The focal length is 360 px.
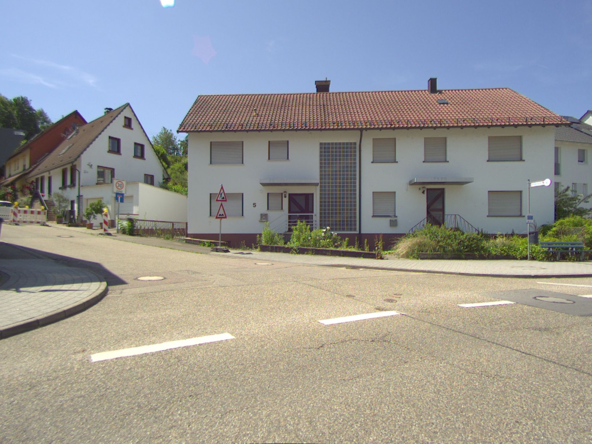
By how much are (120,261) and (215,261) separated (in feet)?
9.70

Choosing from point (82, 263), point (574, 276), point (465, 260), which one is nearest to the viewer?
point (82, 263)

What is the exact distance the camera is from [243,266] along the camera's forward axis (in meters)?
11.3

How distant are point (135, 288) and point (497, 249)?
14621mm

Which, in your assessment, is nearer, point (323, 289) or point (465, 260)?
point (323, 289)

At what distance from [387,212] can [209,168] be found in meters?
9.89

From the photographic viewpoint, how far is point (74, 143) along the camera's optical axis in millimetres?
30853

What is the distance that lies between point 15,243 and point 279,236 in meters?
11.0

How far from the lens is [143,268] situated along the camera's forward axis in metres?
9.94

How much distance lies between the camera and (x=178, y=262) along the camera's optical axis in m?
11.8

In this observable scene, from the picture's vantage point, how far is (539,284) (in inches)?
379

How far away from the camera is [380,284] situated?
8.78 meters

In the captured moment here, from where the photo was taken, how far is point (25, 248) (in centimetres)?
1263

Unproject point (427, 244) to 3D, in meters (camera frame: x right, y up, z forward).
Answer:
(5.53, -0.91, 15.54)

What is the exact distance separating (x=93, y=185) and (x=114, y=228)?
17.4 feet

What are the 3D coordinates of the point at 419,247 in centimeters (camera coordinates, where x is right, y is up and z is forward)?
(519, -104, 1547)

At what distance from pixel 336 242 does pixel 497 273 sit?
7.95 meters

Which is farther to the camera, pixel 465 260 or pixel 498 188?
pixel 498 188

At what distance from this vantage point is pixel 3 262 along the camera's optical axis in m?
9.10

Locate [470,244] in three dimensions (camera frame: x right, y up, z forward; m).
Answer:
(7.45, -0.91, 15.74)

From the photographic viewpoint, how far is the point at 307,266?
12.1m

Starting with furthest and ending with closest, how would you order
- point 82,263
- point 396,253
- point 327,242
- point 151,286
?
point 327,242 > point 396,253 > point 82,263 > point 151,286

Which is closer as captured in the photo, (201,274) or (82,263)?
(201,274)
